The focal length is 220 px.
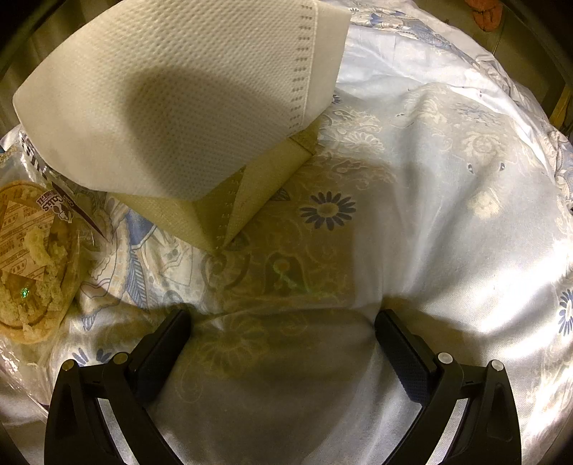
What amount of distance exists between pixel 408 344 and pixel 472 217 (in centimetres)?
8.5

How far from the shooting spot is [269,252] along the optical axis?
4.15 inches

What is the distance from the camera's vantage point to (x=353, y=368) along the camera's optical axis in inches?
3.37

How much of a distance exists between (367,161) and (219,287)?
11.5 cm

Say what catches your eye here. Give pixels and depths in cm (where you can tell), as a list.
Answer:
- pastry bag (32, 265)
- white embossed paper container (179, 100)
- bed (448, 215): 10.1 cm

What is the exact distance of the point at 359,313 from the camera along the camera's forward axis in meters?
0.096

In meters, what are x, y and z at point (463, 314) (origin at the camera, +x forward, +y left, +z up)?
(0.080, -0.090, -0.034)

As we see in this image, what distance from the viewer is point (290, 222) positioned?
11.2 cm

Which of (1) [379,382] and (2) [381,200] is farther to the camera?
(2) [381,200]

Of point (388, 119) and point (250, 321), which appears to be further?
point (388, 119)

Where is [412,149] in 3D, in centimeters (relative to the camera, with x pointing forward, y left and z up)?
(12.4, -8.8, 6.8)

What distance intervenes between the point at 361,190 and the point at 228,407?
128 mm

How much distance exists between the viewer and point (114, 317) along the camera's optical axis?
0.314 feet

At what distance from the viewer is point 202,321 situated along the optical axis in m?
0.098

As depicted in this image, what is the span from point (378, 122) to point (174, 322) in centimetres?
18.8

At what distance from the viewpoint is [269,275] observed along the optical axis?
10.2cm

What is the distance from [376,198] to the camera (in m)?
0.115
